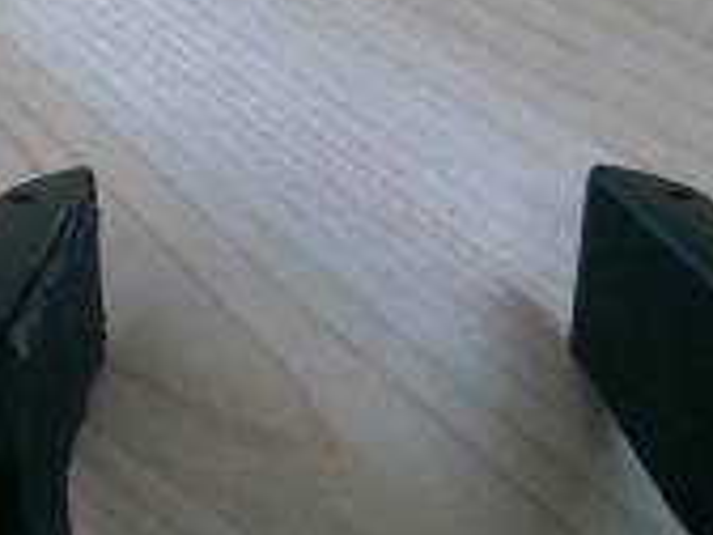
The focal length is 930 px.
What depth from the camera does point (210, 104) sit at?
4.87 inches

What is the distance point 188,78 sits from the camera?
4.91 inches

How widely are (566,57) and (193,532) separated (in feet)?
0.267

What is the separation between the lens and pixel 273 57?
128 millimetres

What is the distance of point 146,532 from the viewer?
102 mm

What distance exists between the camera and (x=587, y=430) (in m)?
0.112

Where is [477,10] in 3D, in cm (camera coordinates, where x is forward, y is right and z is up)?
(13.4, 1.8, 3.8)

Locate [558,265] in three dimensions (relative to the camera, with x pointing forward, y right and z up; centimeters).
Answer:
(12.0, 2.5, 0.1)

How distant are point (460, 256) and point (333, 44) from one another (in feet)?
0.118

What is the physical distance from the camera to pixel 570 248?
0.121 meters

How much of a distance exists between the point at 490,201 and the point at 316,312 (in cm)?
2.8

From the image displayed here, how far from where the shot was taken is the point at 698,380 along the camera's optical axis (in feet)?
0.253

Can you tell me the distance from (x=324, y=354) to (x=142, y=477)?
0.025 meters

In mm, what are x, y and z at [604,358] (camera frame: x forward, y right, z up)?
(95, 24, -9)

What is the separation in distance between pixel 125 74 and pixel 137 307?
0.113ft

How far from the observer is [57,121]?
12.0 cm

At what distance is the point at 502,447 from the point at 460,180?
0.035m

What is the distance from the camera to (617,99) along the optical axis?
0.428 feet
